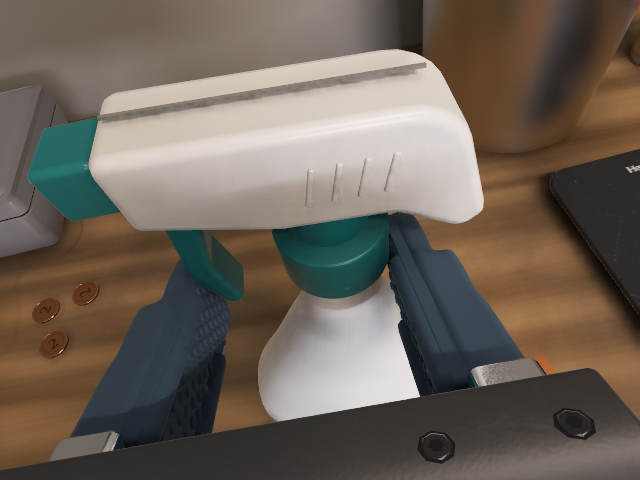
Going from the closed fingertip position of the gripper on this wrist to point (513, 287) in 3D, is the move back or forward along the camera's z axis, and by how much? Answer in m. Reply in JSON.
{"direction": "forward", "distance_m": 0.191}

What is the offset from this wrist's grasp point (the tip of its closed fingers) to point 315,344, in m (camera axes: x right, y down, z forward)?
(0.004, 0.029, 0.009)

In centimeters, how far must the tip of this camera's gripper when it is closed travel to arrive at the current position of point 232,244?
26.4

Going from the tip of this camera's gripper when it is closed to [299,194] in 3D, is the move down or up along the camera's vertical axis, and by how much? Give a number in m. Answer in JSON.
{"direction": "up", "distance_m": 0.019}

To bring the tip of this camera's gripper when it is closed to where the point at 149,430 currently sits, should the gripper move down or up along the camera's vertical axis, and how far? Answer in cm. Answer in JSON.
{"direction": "down", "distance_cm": 2.7}

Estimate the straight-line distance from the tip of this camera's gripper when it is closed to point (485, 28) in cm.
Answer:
27.4

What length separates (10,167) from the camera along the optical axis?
0.388 metres

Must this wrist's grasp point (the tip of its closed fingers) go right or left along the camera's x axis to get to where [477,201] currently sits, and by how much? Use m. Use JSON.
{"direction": "right", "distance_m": 0.045}

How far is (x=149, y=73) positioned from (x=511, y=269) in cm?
45.9

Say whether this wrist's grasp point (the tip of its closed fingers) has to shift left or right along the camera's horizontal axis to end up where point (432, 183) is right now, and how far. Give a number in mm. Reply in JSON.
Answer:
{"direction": "right", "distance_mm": 31}

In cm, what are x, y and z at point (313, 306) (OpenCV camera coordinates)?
(-0.2, 2.2, 14.8)

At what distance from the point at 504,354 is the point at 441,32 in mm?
348

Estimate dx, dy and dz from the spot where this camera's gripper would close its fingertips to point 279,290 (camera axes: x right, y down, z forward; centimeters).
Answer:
(-2.8, 3.3, 21.9)

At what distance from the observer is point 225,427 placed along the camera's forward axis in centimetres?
31.5

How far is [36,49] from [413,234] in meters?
0.538

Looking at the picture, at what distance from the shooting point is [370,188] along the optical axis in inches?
3.84

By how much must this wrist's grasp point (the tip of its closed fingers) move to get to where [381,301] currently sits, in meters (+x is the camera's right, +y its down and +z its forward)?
(0.028, 0.012, 0.002)

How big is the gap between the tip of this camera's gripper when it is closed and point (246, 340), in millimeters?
216

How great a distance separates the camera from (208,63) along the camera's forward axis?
1.736 feet

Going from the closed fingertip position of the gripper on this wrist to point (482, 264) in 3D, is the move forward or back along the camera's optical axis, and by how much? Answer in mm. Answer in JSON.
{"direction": "forward", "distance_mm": 206}
